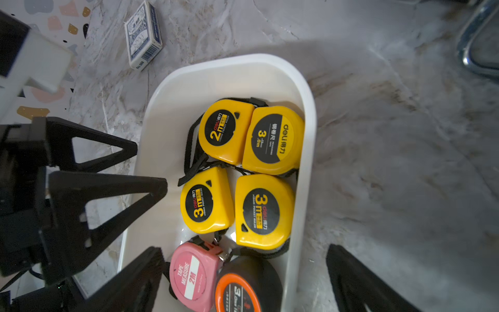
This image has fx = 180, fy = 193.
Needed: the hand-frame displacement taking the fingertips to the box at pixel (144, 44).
16.5 centimeters to the left; 11.0 centimeters up; 26.0 centimeters forward
